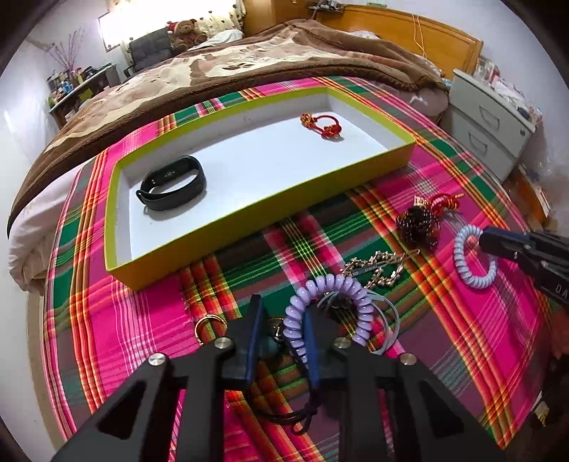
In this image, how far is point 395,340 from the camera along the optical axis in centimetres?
11.3

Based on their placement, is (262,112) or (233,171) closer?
(233,171)

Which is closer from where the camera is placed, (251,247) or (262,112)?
(251,247)

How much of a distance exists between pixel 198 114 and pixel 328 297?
1.012ft

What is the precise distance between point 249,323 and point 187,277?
2.78 inches

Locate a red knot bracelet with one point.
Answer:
(322, 124)

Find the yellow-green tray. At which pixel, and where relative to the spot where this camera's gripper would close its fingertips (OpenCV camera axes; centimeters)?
(270, 210), offset (-0.6, -5.7, 1.1)

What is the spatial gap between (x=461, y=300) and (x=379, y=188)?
0.383ft

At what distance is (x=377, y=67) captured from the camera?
0.445 meters

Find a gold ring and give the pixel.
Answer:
[210,323]

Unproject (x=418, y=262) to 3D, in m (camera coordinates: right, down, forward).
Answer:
(0.101, 0.013, 0.138)

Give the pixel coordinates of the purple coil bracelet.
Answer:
(331, 302)

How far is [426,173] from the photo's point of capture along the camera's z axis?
0.185m

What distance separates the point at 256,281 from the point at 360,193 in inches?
4.32

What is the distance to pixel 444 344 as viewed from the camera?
4.17 inches

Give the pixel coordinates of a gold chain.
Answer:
(377, 270)

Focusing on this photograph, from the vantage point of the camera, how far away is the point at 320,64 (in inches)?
16.11

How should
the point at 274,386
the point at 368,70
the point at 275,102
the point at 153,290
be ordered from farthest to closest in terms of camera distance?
1. the point at 368,70
2. the point at 275,102
3. the point at 153,290
4. the point at 274,386

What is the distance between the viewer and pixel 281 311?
128 millimetres

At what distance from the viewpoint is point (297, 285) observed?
0.136 m

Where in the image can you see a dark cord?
(285, 416)

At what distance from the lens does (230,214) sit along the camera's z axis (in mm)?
125

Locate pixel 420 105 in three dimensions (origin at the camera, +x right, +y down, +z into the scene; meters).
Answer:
(0.480, -0.479, 0.525)
